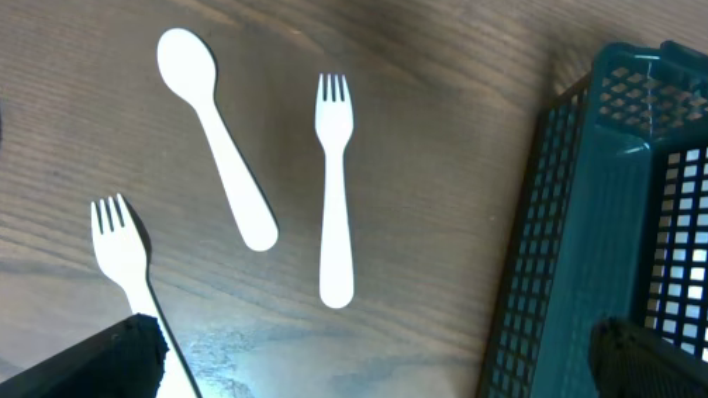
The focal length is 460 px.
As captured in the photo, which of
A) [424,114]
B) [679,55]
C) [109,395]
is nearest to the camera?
[109,395]

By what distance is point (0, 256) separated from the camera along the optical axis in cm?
28.0

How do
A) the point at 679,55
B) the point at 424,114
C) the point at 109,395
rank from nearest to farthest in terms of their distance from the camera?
1. the point at 109,395
2. the point at 679,55
3. the point at 424,114

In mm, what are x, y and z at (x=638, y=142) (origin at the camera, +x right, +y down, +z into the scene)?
(223, -44, 346)

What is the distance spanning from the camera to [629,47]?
0.849ft

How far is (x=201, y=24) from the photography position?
0.311 m

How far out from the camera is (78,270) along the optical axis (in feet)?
0.937

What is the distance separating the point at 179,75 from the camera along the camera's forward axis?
30.6cm

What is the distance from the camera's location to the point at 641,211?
34.4 centimetres

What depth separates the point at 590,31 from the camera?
1.173ft

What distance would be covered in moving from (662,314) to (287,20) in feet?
1.092

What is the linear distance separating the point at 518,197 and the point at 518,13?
147 mm

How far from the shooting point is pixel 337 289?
308 mm

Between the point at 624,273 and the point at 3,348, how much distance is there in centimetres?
41.3

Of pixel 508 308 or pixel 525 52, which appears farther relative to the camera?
pixel 525 52

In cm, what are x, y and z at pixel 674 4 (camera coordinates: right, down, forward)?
(27.7, -16.8, 37.3)

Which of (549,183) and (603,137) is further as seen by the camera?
(603,137)

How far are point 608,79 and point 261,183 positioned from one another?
237mm

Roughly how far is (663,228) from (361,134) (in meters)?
0.231

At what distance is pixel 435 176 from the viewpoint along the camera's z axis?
0.326m

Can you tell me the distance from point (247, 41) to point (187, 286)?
168 mm

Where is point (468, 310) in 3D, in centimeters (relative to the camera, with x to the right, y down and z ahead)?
(8.0, 7.7, 32.0)
